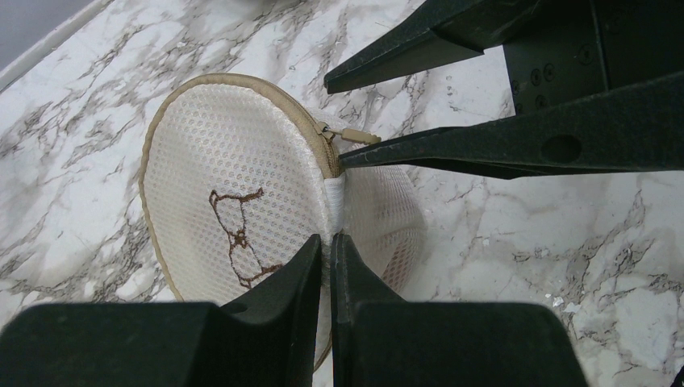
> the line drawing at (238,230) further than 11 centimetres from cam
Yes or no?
Yes.
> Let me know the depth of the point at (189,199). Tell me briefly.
Around 19 centimetres.
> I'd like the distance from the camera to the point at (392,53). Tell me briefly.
12 centimetres.
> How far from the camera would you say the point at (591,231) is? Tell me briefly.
Depth: 28 centimetres.
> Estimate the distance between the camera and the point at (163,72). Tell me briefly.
41 centimetres.
